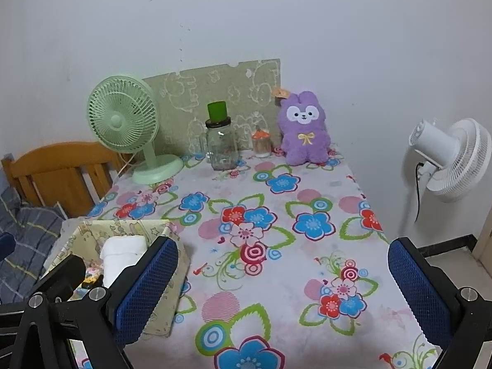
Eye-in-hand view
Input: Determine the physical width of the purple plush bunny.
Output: It's about 11.9cm across.
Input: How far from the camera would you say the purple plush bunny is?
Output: It's roughly 68.7cm from the lens.
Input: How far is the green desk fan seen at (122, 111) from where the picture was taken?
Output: Around 51.9cm.
